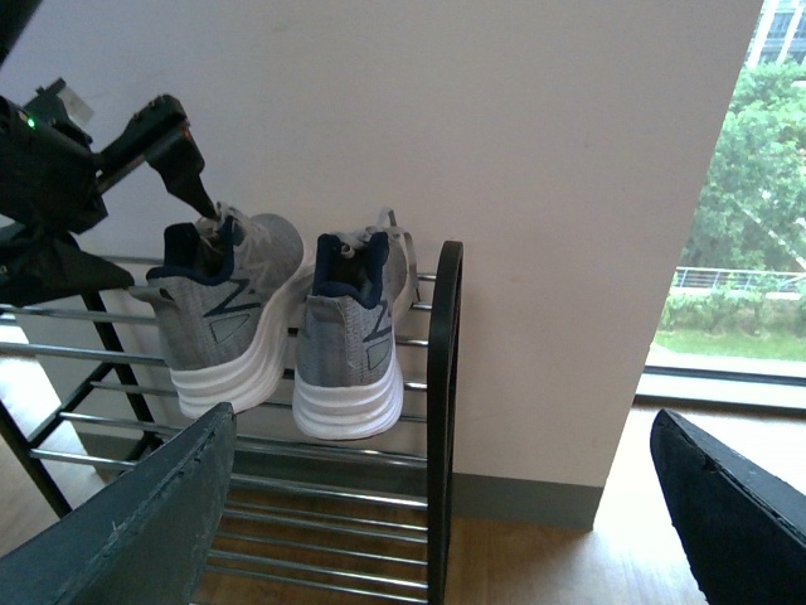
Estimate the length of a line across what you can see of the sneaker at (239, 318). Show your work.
Physical span ≈ 14.0 cm
Opposite edges: (199, 222), (271, 392)
Span in pixels = √((271 − 199)² + (392 − 222)²) = 185 px
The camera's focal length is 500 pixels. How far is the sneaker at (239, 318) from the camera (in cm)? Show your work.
Depth = focal length × physical span / span in pixels = 500 × 14.0 / 185 = 37.8 cm
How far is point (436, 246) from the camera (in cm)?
56.9
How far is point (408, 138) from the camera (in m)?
0.51
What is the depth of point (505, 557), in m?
0.82
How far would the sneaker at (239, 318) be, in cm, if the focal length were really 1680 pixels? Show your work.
Depth = focal length × physical span / span in pixels = 1680 × 14.0 / 185 = 127.1 cm
